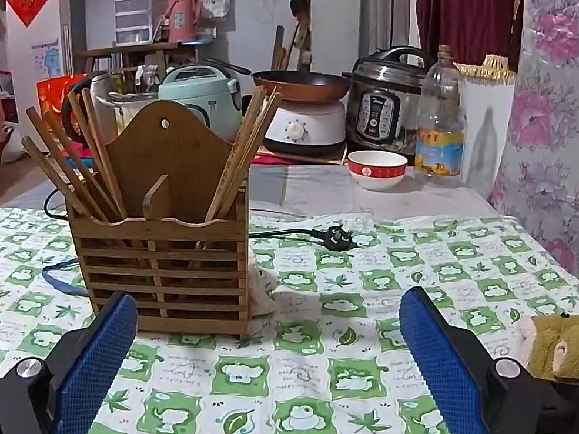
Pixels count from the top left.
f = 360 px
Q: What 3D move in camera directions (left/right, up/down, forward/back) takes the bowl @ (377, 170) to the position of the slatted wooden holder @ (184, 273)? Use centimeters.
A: Left by 26.9 cm; down by 10.8 cm; back by 37.6 cm.
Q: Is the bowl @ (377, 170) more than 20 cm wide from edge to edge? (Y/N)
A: N.
